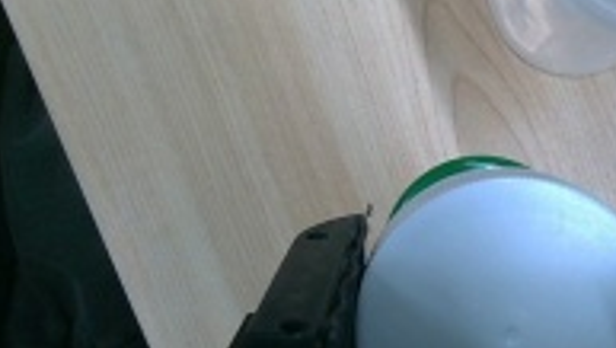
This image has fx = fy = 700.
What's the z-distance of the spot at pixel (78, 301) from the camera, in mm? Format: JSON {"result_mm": 346}
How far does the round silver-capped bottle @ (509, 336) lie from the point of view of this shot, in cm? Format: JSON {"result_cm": 7.8}
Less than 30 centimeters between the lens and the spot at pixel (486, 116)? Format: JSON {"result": true}
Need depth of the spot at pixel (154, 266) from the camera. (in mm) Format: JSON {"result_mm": 249}
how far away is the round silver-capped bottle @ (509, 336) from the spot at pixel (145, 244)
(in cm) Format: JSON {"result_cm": 18.8}
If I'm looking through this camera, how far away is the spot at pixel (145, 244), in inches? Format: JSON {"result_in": 9.8}
